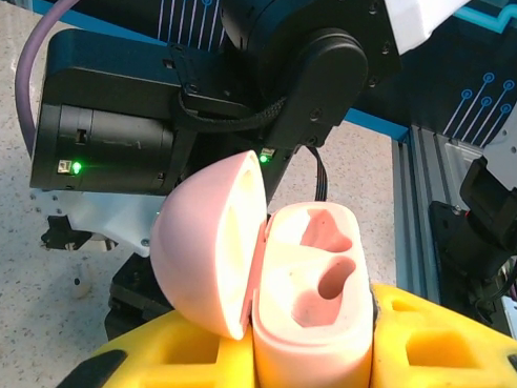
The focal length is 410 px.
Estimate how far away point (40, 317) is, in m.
0.30
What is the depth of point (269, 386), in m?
0.07
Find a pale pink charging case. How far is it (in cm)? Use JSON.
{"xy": [292, 269], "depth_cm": 7.7}
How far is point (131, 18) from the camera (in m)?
0.71
